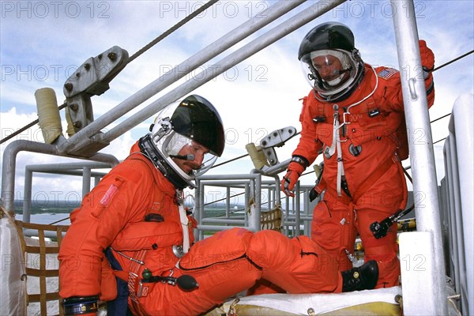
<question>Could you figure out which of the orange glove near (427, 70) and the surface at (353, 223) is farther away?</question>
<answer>the surface at (353, 223)</answer>
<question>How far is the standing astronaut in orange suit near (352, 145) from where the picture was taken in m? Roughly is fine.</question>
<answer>approximately 3.6 m</answer>
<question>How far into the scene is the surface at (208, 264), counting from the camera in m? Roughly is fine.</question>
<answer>approximately 2.9 m</answer>
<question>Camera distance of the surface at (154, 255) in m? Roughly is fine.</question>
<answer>approximately 3.0 m</answer>
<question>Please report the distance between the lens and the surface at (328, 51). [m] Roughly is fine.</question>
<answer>approximately 3.6 m</answer>
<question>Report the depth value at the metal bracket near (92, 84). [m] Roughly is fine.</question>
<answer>approximately 3.2 m</answer>
